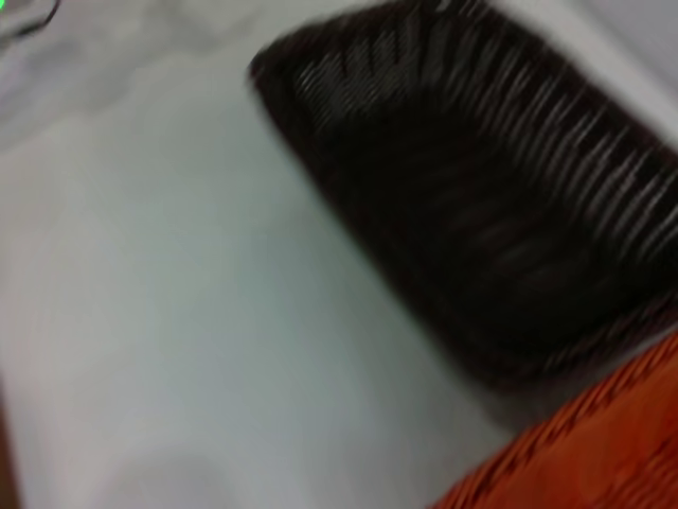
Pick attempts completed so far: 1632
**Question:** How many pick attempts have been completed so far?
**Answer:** 1632 pick attempts

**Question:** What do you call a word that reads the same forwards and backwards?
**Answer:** A word that reads the same both ways is called a palindrome.

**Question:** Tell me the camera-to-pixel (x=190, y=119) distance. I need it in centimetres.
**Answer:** 52.3

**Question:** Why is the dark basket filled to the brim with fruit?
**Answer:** It isn't filled with fruit; the dark basket looks empty.

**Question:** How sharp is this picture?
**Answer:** Quite blurry

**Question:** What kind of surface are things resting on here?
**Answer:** They are resting on a smooth, pale, whitish surface.

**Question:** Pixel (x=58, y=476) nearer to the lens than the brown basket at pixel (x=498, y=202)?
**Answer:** Yes

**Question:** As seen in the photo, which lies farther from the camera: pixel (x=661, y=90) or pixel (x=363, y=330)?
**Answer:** pixel (x=661, y=90)

